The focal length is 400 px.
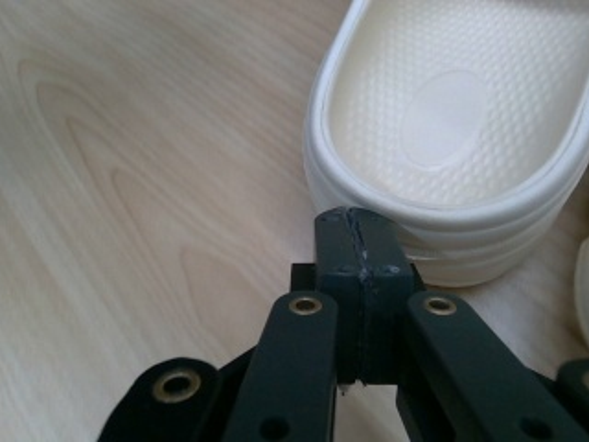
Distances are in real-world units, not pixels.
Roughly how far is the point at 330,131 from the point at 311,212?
50mm

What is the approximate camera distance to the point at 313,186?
0.130 metres

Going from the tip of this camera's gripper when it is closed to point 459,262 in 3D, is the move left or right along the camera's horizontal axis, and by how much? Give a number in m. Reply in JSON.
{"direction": "right", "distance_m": 0.029}

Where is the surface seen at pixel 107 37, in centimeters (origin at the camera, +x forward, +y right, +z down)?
(23.9, -10.9, -10.7)

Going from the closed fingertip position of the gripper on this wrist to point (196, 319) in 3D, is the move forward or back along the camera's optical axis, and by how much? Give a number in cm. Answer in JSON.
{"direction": "forward", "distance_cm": 3.8}

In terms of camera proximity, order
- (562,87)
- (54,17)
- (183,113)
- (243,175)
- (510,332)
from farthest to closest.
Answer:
(54,17), (183,113), (243,175), (510,332), (562,87)

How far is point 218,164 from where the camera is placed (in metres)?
0.180

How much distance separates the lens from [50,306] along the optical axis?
0.540 ft

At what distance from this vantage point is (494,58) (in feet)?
0.407

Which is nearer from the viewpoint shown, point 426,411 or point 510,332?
point 426,411

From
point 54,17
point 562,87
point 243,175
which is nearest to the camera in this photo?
point 562,87

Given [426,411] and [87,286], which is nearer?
[426,411]

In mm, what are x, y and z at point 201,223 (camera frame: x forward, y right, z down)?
(168, -38, 1)

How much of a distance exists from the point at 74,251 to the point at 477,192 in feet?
0.526

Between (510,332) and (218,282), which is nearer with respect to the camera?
(510,332)

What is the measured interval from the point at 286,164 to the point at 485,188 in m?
0.093

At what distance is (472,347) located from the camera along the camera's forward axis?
0.061m

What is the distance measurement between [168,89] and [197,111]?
2.5 centimetres

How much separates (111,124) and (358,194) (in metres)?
0.154

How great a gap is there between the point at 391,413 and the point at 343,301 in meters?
0.065

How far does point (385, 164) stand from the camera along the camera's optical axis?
113 mm

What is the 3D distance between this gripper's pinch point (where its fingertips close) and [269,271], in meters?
0.048

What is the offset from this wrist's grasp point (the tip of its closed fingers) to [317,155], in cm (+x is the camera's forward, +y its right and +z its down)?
(0.1, -0.8, -2.7)

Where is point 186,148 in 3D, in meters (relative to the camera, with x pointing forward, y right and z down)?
(0.188, -0.050, -0.034)

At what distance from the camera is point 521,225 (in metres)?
0.093

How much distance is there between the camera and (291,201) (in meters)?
0.164

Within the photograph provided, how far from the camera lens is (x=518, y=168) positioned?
0.315ft
